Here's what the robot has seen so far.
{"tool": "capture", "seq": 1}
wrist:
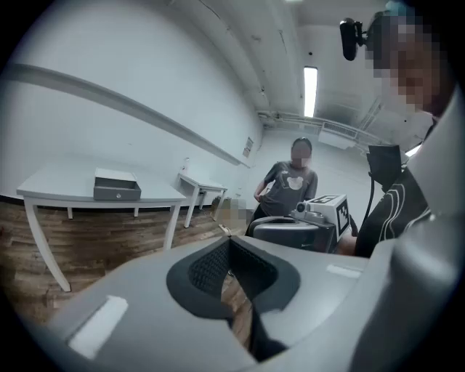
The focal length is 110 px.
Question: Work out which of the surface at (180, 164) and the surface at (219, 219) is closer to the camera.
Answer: Pretty sure it's the surface at (180, 164).

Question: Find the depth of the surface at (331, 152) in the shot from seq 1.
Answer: The camera is 2.46 m from the surface at (331, 152) in the shot from seq 1.

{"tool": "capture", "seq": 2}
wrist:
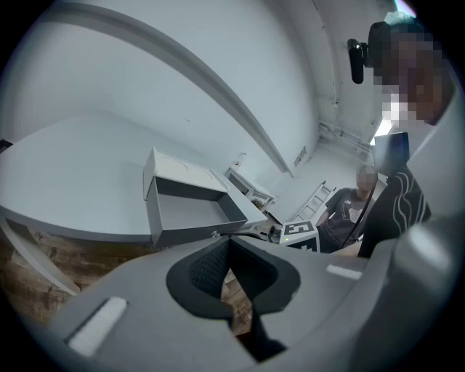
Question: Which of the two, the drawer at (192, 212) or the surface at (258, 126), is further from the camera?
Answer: My answer is the surface at (258, 126).

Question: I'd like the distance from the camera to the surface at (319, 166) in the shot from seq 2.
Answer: About 2.64 m.

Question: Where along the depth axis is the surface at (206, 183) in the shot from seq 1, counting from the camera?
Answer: About 1.64 m from the camera.

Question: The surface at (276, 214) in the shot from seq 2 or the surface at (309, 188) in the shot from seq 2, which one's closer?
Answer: Pretty sure it's the surface at (309, 188) in the shot from seq 2.

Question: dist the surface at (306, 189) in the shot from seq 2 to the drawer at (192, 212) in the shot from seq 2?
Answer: It's about 3.35 m.

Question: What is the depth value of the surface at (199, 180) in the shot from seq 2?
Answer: Depth: 0.30 m.

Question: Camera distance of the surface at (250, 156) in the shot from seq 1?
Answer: The camera is 3.25 m from the surface at (250, 156) in the shot from seq 1.

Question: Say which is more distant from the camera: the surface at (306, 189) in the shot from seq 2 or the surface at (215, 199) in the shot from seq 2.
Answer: The surface at (306, 189) in the shot from seq 2, it's more distant.

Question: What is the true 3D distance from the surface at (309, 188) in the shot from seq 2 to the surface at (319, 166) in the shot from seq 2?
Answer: Somewhere around 0.69 m.

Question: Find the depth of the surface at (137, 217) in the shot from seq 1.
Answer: About 1.26 m.

